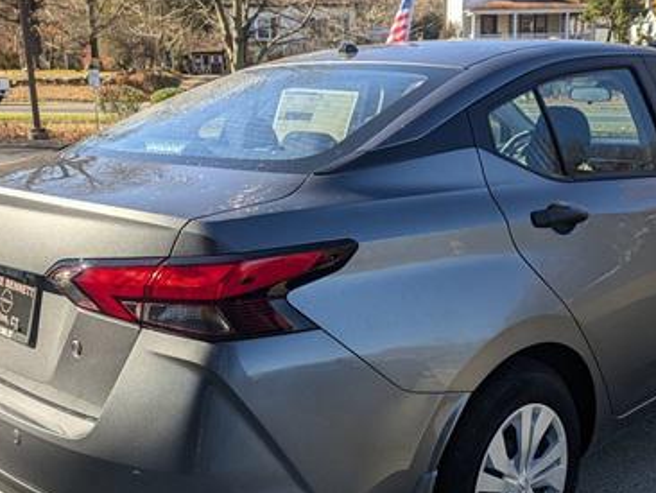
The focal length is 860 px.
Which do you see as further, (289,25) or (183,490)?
(289,25)

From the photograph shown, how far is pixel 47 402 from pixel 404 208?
1.01 metres

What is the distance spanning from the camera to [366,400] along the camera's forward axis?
80.0 inches

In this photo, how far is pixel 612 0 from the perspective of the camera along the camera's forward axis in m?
62.4

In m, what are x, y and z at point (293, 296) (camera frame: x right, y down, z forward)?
(-0.08, 0.11, 1.95)

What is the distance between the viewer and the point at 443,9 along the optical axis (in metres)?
73.0

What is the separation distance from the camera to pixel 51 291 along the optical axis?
2173 mm

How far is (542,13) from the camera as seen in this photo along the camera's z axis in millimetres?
61397

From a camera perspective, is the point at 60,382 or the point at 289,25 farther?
the point at 289,25

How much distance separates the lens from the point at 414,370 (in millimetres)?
2108

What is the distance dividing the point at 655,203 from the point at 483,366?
1107mm

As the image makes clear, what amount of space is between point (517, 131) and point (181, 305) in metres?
1.28

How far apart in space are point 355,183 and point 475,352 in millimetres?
543

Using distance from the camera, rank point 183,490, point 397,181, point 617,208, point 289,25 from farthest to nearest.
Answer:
point 289,25 → point 617,208 → point 397,181 → point 183,490

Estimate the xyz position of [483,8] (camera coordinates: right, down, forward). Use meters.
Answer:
(11.01, -16.89, 60.59)

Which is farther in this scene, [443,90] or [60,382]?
[443,90]

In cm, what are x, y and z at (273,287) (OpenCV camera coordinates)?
(-12, 9, 193)

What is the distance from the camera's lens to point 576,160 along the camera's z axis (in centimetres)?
280

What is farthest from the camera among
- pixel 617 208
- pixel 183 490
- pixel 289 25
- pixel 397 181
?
pixel 289 25

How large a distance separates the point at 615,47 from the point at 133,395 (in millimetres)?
2288

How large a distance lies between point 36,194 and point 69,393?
0.54 meters

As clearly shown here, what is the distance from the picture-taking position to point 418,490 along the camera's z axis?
2.19 metres

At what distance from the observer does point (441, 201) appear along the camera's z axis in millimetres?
2305
